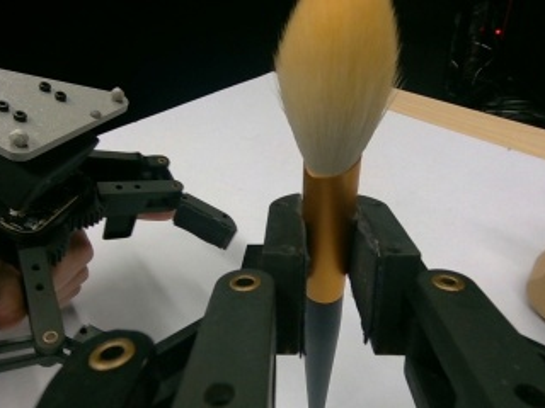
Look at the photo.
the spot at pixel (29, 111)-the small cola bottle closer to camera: small cola bottle not found
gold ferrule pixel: (329, 247)
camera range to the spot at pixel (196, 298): 26.8 centimeters
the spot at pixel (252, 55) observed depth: 135.4 centimeters
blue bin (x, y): not in this picture
